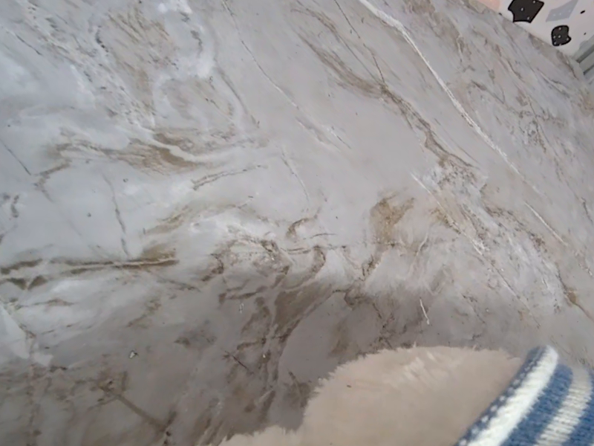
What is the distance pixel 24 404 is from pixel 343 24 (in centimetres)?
37.9

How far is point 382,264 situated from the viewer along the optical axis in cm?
34.7

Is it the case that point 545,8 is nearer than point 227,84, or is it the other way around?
point 227,84

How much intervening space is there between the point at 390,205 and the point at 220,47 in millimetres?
154

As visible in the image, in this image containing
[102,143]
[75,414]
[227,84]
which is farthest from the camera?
[227,84]

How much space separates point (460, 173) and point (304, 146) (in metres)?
0.174

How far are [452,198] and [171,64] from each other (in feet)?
0.796

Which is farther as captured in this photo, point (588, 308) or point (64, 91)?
point (588, 308)

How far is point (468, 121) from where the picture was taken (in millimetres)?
514

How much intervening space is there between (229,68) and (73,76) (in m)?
0.104

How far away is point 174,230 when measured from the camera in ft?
0.899

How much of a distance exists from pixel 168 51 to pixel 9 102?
0.342ft

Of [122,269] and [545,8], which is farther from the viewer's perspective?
[545,8]

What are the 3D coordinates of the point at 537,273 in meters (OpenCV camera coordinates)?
(0.224, 0.046, 0.455)

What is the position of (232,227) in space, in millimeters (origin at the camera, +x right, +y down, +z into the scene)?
(-36, 5, 295)

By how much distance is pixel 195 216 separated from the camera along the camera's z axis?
11.24 inches

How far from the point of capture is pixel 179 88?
32.6cm

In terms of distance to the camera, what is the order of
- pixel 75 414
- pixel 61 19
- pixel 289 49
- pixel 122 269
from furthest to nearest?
1. pixel 289 49
2. pixel 61 19
3. pixel 122 269
4. pixel 75 414

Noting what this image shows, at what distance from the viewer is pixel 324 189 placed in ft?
1.157

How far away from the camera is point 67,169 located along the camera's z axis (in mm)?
260

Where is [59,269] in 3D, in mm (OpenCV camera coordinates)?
(-107, 22, 232)

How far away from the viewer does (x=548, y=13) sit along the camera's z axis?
76.8 cm

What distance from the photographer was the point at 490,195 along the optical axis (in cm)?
47.2
